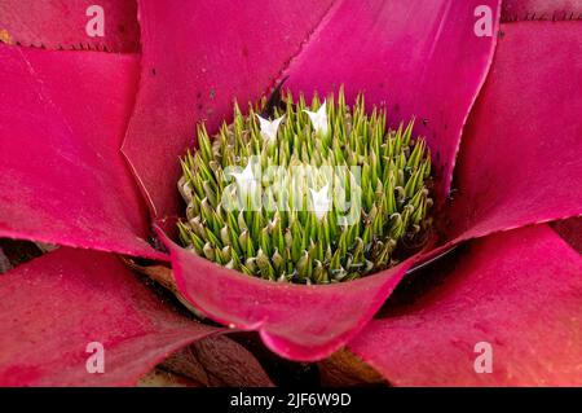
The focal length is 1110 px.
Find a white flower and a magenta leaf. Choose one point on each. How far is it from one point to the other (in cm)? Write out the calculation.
White flower: at (246, 180), depth ≈ 35.8 cm
Magenta leaf: at (282, 303), depth ≈ 28.3 cm
Offset in the image plane ≈ 3.5 cm
Depth offset = 35.8 - 28.3 = 7.5 cm
Straight-line distance = √(offset in the image plane² + depth offset²) = √(3.5² + 7.5²) = 8.3 cm
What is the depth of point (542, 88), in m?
0.34
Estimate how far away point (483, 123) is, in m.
0.35
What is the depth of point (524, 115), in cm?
33.9
